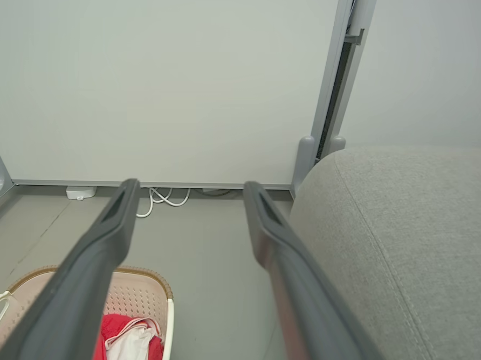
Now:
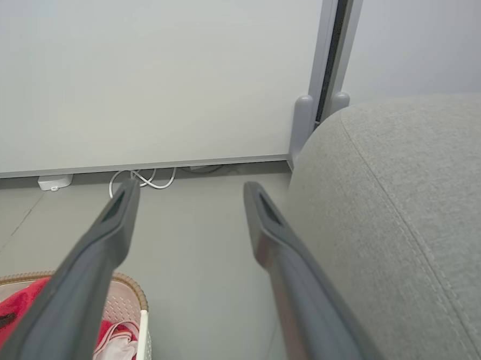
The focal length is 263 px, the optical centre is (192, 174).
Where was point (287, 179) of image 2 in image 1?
[289, 206]
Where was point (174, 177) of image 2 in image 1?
[188, 197]
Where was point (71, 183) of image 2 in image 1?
[95, 194]
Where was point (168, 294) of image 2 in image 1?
[181, 297]
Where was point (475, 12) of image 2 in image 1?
[452, 78]
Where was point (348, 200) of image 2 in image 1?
[335, 219]
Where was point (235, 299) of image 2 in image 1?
[240, 306]
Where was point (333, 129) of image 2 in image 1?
[328, 166]
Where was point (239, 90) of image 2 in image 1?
[253, 127]
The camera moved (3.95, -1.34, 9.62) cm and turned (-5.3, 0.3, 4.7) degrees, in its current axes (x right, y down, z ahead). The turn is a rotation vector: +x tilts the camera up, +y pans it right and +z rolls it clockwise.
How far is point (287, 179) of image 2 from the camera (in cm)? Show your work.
Match in image 1: (289, 206)
Lens distortion: small
With the camera's turn undone = (289, 206) rotated by (5.3, -0.3, -4.7) degrees = (288, 174)
Shift in y = 174 - 179 = -5 px, too small to triangulate
Estimated depth ~ 73.9 cm
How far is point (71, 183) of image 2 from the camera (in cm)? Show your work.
Match in image 1: (95, 194)
Lens distortion: small
With the camera's turn undone = (95, 194) rotated by (5.3, -0.3, -4.7) degrees = (95, 178)
Shift in x = 95 - 71 = 24 px
Pixels from centre = 95 - 192 = -97 px
Depth = (focal length * move right - pixels from centre * move ahead) / shift = (263 * 3.95 - (-97) * 9.62) / 24 = (1038.85 - (-933.14)) / 24 = 1971.99 / 24 = 82.2 cm
